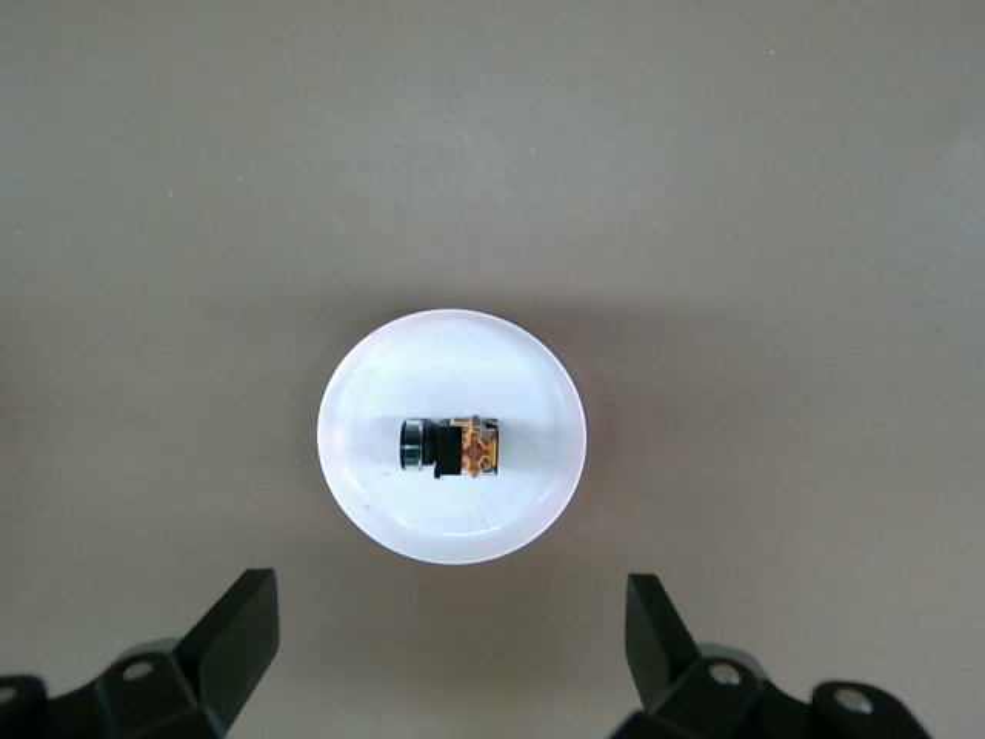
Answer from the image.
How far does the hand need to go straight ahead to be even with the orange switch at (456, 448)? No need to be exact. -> Approximately 0.23 m.
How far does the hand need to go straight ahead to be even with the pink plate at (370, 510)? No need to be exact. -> Approximately 0.26 m.
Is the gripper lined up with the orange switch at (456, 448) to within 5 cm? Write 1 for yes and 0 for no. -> 1
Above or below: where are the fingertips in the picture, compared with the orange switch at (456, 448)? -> Below.
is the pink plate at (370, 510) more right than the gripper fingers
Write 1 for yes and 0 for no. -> 0
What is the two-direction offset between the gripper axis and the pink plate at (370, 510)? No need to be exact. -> 0.08 m to the left and 0.07 m down.
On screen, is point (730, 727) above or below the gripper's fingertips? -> Below.
